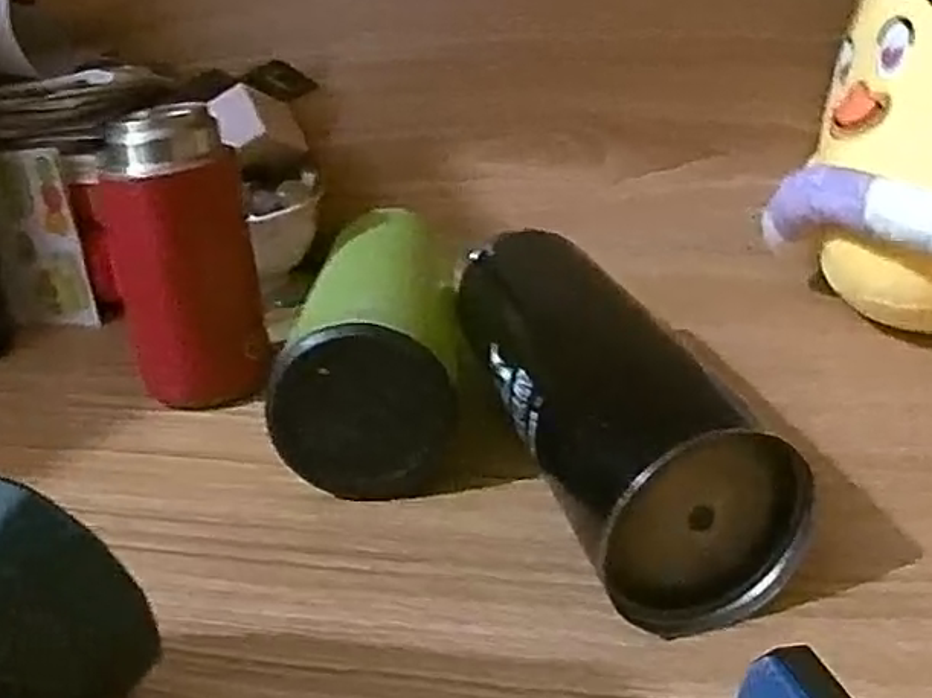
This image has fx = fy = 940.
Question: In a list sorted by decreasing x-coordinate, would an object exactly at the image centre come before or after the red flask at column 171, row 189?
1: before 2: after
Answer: 1: before

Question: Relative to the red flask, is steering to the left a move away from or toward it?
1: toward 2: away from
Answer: 1: toward

